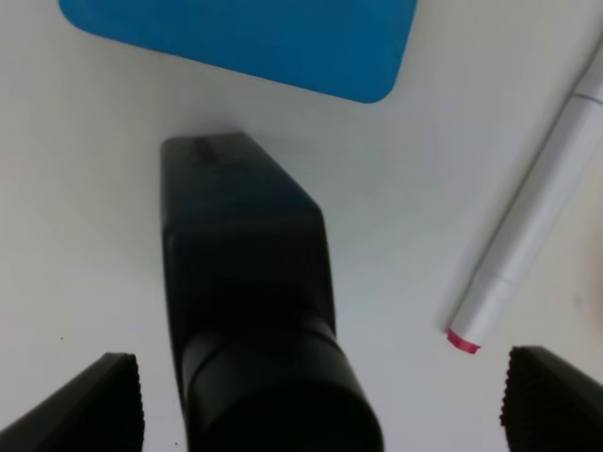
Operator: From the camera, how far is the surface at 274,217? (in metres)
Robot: 0.118
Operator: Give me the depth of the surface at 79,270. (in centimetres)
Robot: 21.4
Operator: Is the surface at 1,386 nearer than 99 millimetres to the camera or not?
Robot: nope
